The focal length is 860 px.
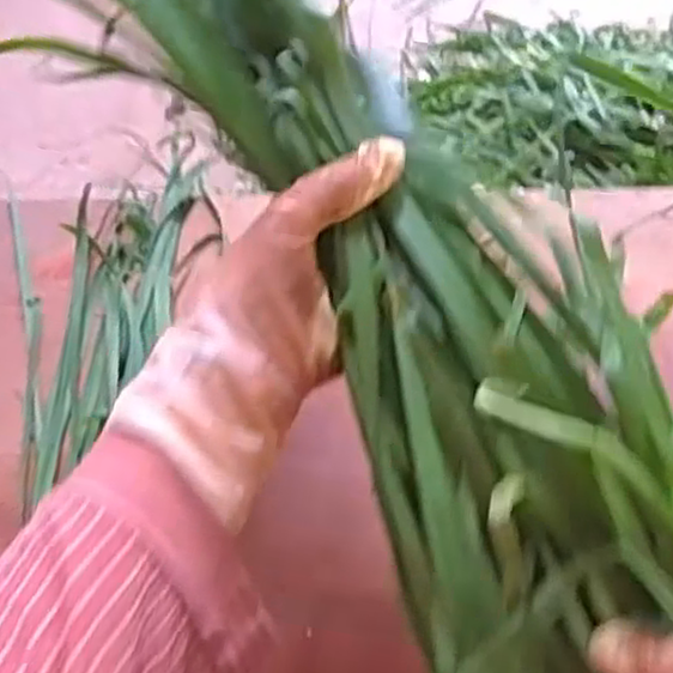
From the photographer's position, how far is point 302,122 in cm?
37.4

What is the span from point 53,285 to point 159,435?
377mm

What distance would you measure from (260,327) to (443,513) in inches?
4.11

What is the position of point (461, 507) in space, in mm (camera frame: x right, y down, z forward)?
(51, 68, 350)

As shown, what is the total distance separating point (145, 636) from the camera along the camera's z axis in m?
0.302

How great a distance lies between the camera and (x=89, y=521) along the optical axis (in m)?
0.305

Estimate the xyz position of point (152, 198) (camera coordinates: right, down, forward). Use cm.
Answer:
(-14.7, -11.3, 70.1)

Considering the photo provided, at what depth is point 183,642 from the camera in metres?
0.316

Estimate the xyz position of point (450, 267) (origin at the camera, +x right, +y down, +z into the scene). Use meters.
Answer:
(0.049, -0.030, 0.366)

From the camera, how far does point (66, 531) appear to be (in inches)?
11.95

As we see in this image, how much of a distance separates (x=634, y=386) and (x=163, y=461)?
182mm

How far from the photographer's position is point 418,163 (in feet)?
1.249

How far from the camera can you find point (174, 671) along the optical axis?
31.3 cm

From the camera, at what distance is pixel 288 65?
0.379 metres

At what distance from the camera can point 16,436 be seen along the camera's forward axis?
59.9 cm

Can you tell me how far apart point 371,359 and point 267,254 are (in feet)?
0.201
